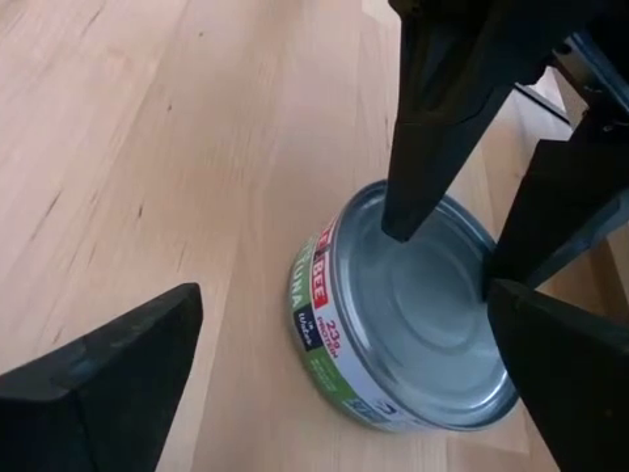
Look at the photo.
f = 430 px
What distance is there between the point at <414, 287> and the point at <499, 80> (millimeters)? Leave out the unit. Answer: 67
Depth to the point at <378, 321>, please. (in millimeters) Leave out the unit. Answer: 129
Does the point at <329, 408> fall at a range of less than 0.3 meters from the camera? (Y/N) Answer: Y
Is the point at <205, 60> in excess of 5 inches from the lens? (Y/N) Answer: Y
